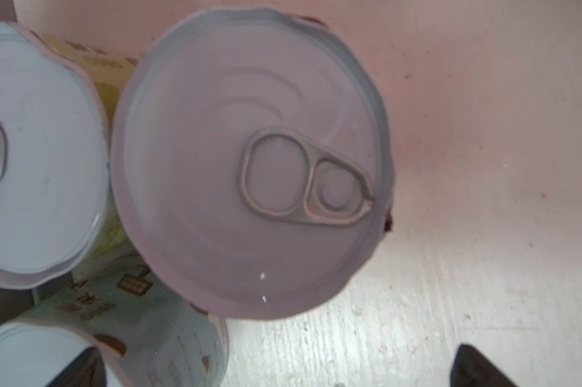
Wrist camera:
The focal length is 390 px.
side shift to align with the lid at (253, 170) = left by 0.3 cm
depth to the lid at (253, 170) = 9.9 cm
gripper-frame vertical shift to the lid at (253, 170) = up by 3.8 cm
